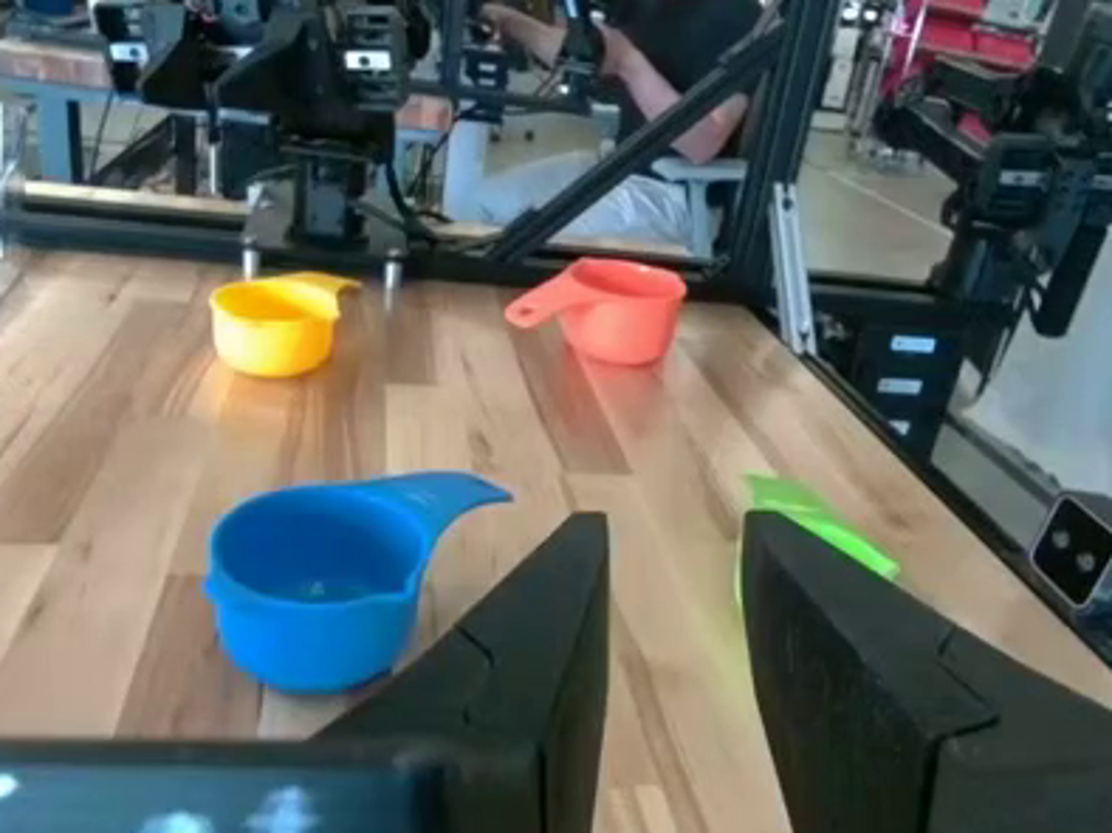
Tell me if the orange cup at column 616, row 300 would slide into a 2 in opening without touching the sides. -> no
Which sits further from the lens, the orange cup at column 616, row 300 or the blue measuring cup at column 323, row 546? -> orange cup
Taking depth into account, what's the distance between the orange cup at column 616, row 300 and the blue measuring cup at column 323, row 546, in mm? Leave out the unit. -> 321
